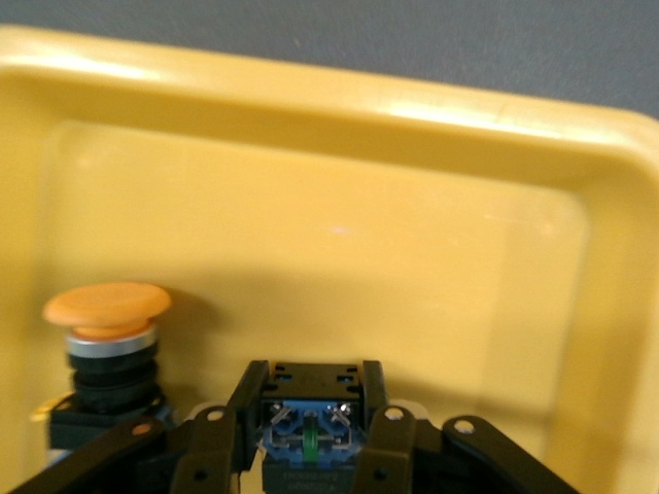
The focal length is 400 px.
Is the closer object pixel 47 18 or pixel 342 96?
pixel 342 96

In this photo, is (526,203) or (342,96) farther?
(526,203)

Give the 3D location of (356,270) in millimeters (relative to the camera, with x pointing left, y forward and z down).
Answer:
(-10, 160, 9)

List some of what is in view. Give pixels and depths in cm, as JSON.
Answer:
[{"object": "black-and-blue button", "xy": [310, 425], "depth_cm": 13.2}]

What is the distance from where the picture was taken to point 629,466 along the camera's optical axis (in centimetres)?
13.7

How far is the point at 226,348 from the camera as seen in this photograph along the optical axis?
16.4 cm

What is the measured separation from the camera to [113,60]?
12.7cm

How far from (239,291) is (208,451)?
75 mm

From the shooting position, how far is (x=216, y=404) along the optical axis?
12.4cm

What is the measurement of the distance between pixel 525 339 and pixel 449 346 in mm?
31

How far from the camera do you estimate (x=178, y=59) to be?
0.127 metres

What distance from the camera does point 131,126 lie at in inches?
6.15

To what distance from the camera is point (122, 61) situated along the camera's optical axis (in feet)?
0.417

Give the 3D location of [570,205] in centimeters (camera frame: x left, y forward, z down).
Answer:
(-9.3, 15.4, -1.7)

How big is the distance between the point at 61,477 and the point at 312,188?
115mm

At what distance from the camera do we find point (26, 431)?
0.167 metres

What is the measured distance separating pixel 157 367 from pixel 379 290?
0.295 ft

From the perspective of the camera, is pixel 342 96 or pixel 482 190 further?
pixel 482 190
